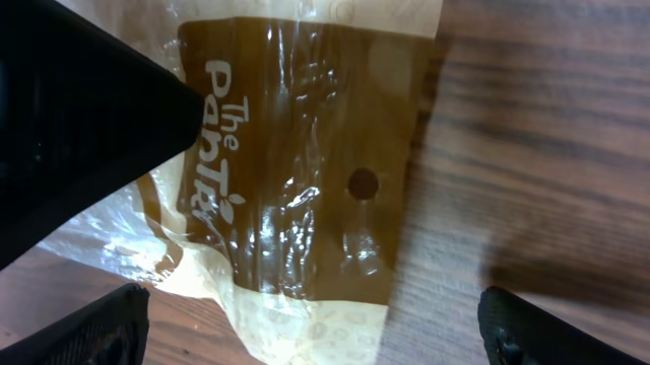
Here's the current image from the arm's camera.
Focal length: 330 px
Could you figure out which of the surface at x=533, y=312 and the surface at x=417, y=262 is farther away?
The surface at x=417, y=262.
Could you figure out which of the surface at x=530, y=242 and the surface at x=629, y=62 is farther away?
The surface at x=530, y=242.
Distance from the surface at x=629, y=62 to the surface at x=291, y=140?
8.2 cm.
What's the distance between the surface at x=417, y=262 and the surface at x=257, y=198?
5.7 cm.
